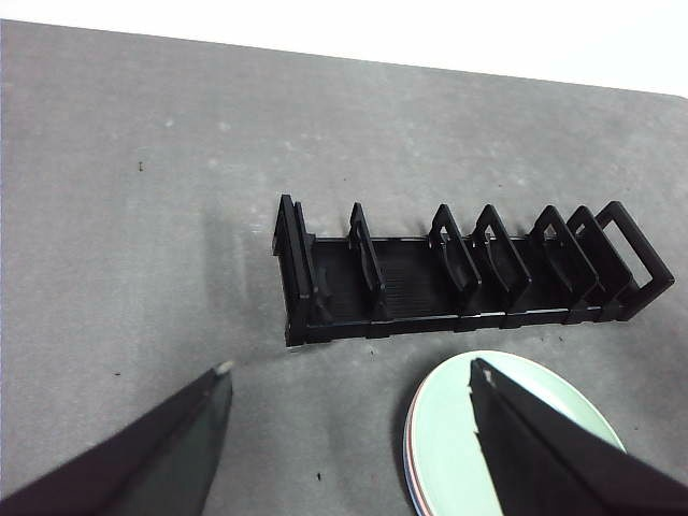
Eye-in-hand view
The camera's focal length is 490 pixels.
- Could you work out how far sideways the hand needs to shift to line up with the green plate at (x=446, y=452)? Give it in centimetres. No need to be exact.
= right 8
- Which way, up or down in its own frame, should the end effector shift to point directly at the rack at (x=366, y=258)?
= down
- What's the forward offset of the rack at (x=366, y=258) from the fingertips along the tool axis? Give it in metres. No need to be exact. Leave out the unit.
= 0.32
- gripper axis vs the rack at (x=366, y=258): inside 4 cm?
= No
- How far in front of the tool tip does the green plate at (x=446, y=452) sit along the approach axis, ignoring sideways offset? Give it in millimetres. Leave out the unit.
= 226
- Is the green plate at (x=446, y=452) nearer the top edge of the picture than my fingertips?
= No
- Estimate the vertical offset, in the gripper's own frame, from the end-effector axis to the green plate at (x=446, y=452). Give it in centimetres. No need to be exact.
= down 23
